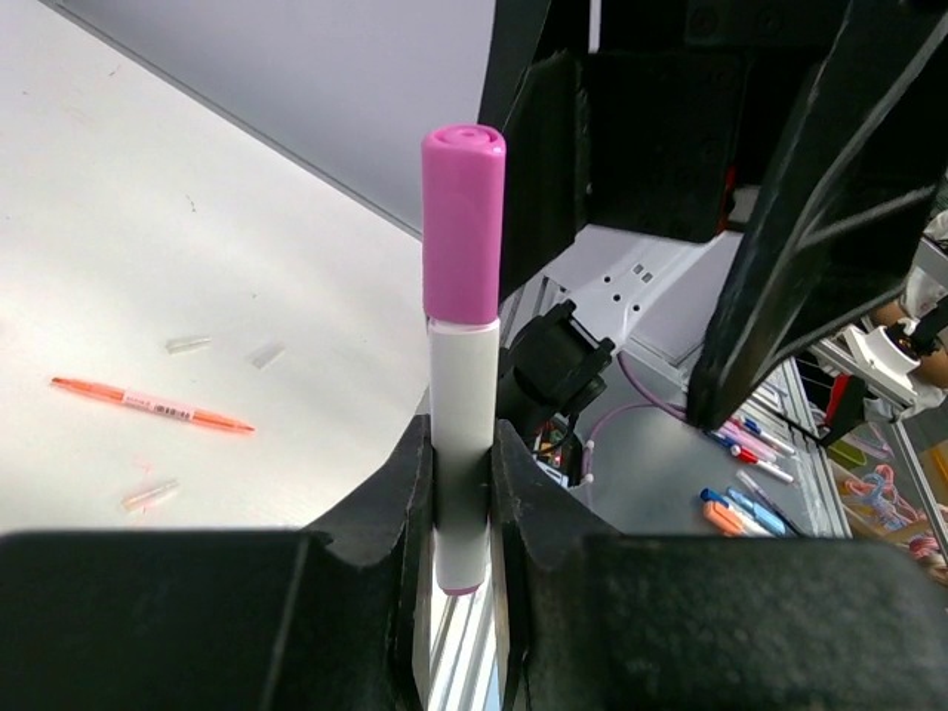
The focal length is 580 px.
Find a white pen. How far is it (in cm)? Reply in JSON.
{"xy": [462, 156], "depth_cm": 8.0}
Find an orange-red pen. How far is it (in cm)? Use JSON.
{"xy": [116, 396], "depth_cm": 41.4}
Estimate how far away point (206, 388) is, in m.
0.457
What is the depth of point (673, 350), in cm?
85.6
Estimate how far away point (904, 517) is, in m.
2.120
